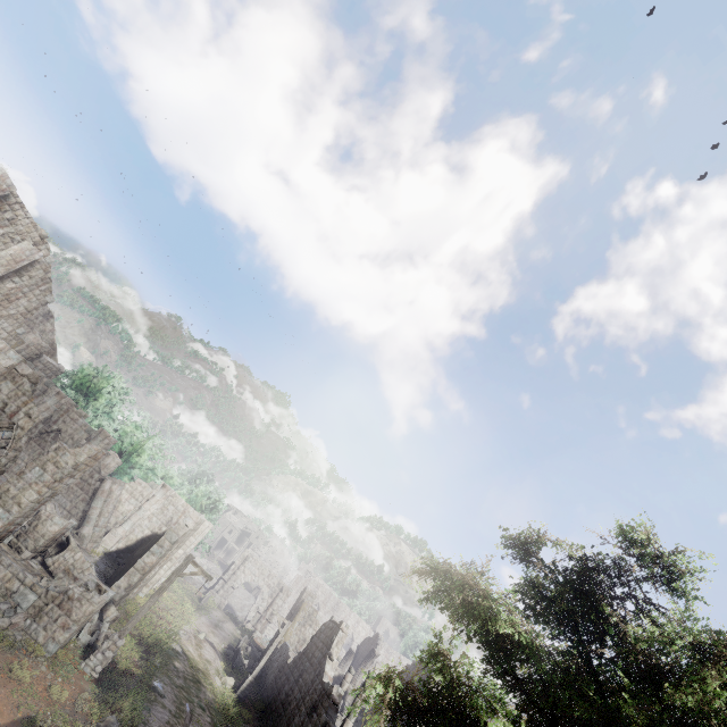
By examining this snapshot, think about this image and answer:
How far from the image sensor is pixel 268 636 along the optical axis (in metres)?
60.8

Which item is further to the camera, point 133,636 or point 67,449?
point 133,636

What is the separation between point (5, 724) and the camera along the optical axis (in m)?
9.36

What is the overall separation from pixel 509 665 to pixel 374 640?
123ft

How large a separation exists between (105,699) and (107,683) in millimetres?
1197

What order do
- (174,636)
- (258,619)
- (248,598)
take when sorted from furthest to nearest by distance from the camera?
(248,598) > (258,619) > (174,636)

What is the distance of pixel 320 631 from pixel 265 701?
5847 mm

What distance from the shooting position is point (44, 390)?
2850cm

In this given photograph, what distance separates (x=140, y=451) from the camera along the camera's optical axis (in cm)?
3741

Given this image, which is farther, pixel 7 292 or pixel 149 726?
pixel 7 292

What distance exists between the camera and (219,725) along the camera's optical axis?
58.2 feet

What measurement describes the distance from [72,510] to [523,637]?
30213 mm

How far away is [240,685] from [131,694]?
41.4ft

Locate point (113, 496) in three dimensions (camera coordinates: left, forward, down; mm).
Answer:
(18659, 27078, 9943)

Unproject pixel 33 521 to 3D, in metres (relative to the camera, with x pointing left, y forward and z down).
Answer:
(16.14, 17.78, 7.75)

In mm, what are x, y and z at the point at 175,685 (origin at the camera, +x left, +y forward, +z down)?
(9164, 17719, 15698)

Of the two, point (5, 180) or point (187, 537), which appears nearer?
point (5, 180)

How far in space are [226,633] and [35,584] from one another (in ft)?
83.5

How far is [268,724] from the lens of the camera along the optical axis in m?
21.9

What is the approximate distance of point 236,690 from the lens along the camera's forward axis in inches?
901

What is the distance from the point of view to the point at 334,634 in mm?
23031

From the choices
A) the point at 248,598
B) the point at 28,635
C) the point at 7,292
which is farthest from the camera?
the point at 248,598

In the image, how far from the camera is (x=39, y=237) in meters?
23.9
